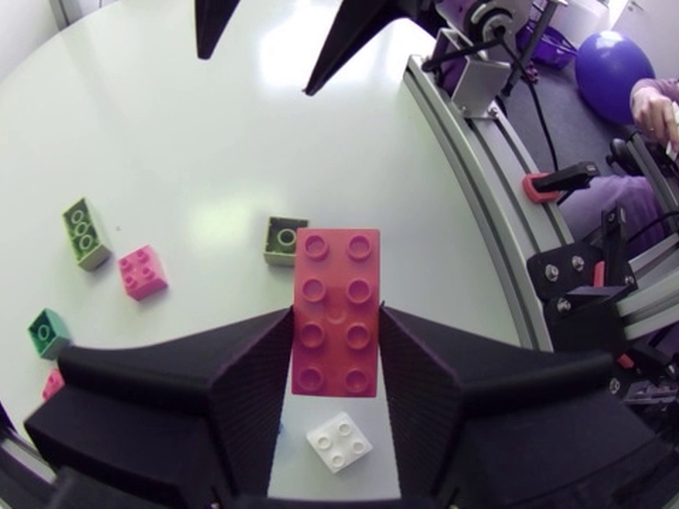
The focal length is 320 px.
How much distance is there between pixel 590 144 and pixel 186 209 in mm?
2319

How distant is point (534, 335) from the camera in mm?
226

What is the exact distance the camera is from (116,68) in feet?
1.078

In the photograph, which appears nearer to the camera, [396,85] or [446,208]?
[446,208]

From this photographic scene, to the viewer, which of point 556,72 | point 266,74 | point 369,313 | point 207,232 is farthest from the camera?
point 556,72

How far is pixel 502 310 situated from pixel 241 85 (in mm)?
363

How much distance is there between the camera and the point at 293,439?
197 mm

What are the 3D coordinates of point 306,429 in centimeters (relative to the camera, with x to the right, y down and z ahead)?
(-2.2, 12.2, 20.0)

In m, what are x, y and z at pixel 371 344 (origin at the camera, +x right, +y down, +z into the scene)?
(0.011, 0.032, 0.113)

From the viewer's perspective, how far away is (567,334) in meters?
0.188

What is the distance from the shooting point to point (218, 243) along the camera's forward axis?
0.247 m

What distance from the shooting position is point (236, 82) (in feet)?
1.073

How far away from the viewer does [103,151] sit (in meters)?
0.269

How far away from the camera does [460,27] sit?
0.223m

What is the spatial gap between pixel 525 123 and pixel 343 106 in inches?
66.79

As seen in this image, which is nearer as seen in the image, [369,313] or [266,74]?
[369,313]

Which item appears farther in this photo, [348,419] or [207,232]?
[207,232]

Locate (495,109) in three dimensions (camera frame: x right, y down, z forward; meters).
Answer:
(0.171, -0.153, 0.293)

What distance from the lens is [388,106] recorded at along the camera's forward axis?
13.23 inches

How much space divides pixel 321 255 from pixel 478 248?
205 millimetres

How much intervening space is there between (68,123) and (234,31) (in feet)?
0.908

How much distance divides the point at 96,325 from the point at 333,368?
217mm

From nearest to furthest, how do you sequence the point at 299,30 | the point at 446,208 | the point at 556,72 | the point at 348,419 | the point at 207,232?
1. the point at 348,419
2. the point at 207,232
3. the point at 446,208
4. the point at 299,30
5. the point at 556,72
